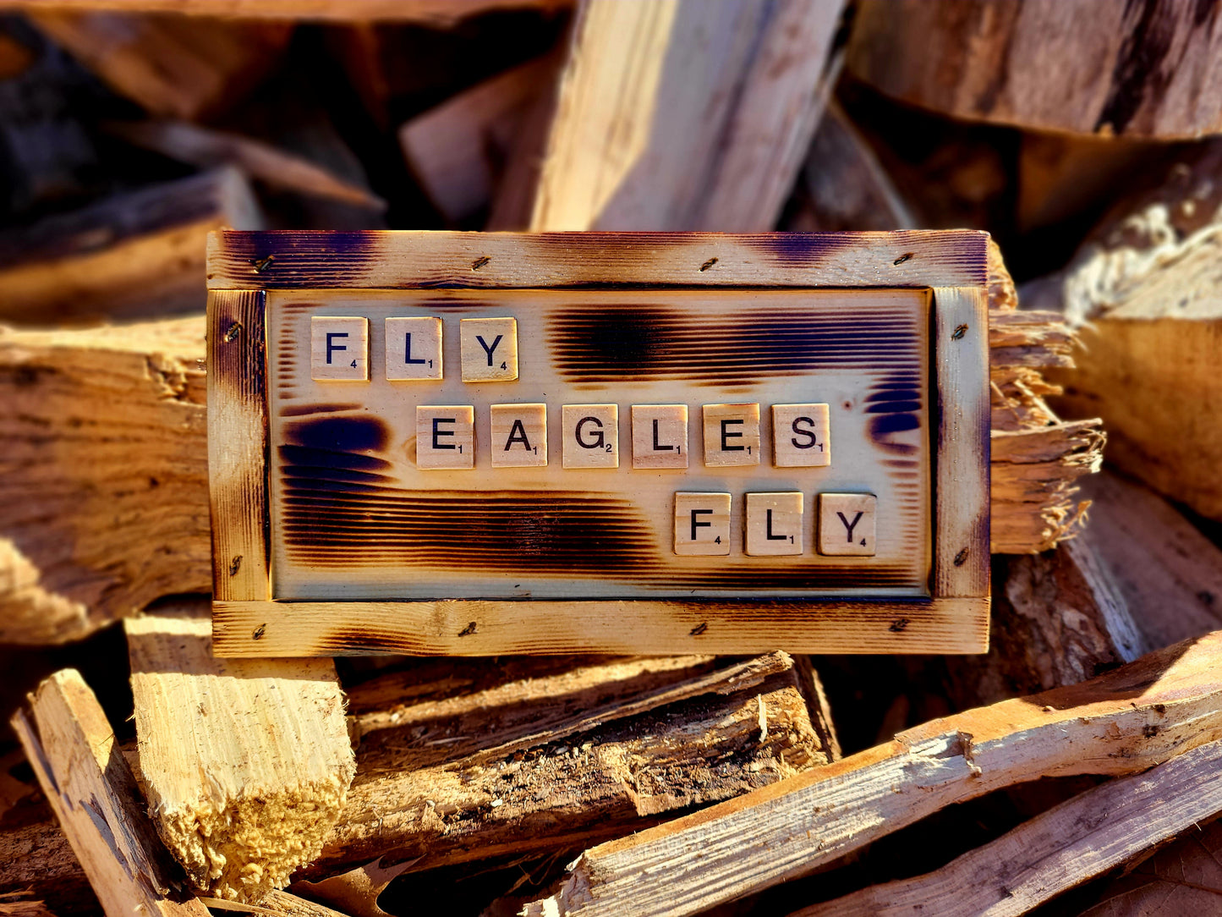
In this image, the depth of the split log at [562, 752] is roughly 30 cm.
Measured along its longest side, the scrabble sign at [600, 445] is about 25 cm.
The maximum extent of the wooden frame is roughly 25 cm.
